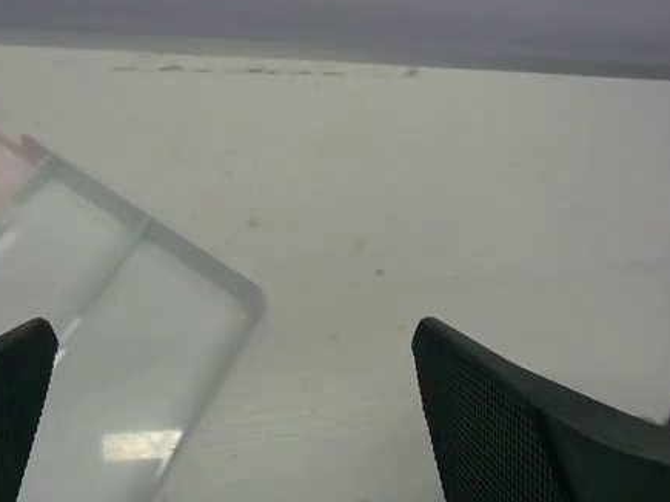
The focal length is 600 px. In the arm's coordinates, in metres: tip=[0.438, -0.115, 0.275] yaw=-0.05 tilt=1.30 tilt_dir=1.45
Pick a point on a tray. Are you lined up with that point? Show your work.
Tray: at (250, 297)
Spot straight below the gripper: (133, 476)
Error right in the picture ~ 0.070 m
Error up in the picture ~ 0.123 m
Picture right, in the arm's axes = (cos(yaw), sin(yaw)) = (cos(-0.05), sin(-0.05)) = (0.999, -0.050)
Picture up, in the arm's axes = (-sin(yaw), cos(yaw)) = (0.050, 0.999)
Move = error right * picture right + error up * picture up = 0.070 * (0.999, -0.050) + 0.123 * (0.050, 0.999) = (0.076, 0.119) m
Goal = tip + move = (0.438, -0.115) + (0.076, 0.119) = (0.514, 0.004) m
Distance to move = sqrt(0.076**2 + 0.119**2) = 0.141 m
Lined up (within 0.02 m)? 0.141 >= 0.02, so no
